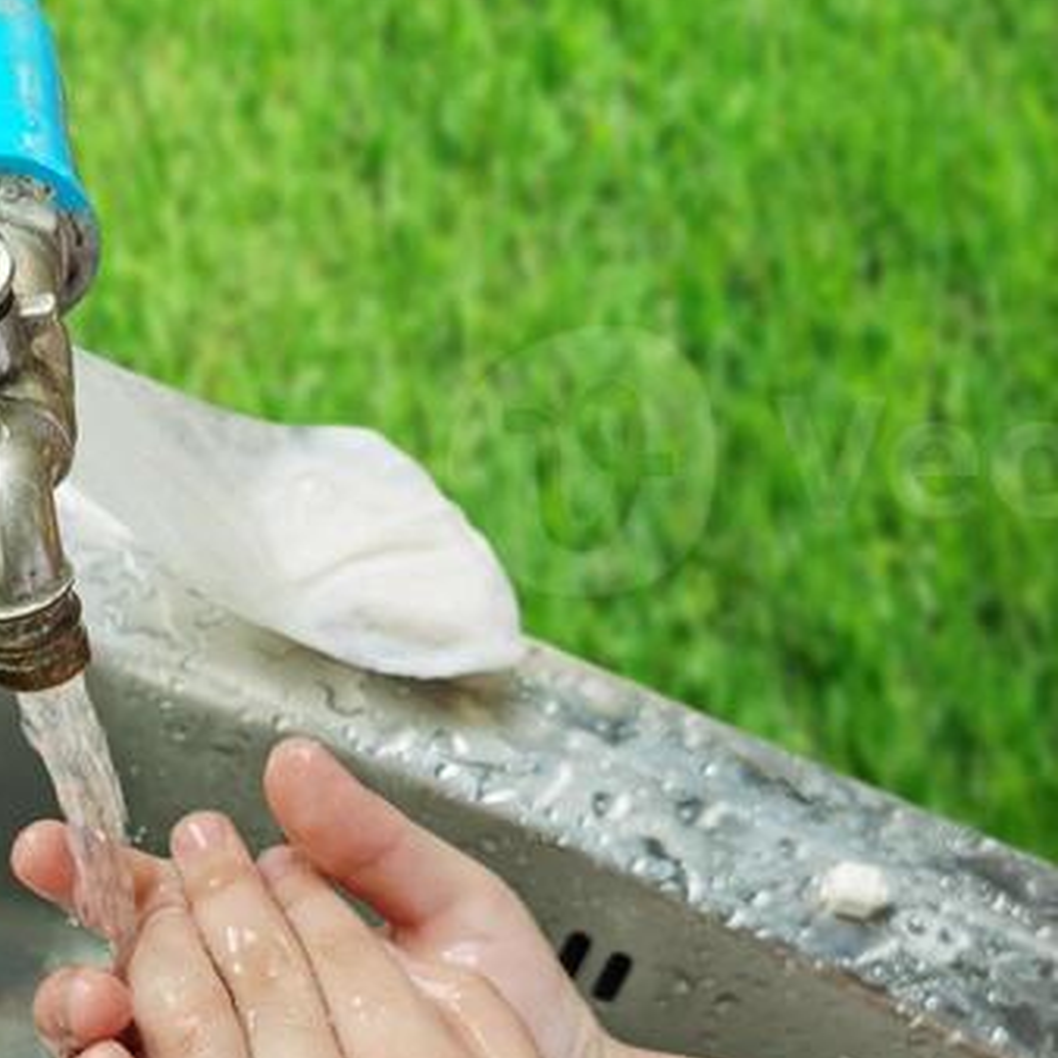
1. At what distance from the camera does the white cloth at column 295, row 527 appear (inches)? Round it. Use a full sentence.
From the viewpoint of this photo, the white cloth at column 295, row 527 is 31 inches away.
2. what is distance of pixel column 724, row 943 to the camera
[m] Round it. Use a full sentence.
The distance between the lens and pixel column 724, row 943 is 0.72 metres.
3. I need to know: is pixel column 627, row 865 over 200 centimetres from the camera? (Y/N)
N
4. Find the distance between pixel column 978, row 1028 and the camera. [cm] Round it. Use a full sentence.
Along the camera's viewing axis, pixel column 978, row 1028 is 70 centimetres out.
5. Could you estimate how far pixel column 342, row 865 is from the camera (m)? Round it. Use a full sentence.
Looking through the camera, pixel column 342, row 865 is about 0.68 metres away.
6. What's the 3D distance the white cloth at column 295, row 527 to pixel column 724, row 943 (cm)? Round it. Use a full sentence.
The vector from the white cloth at column 295, row 527 to pixel column 724, row 943 has a length of 13 centimetres.
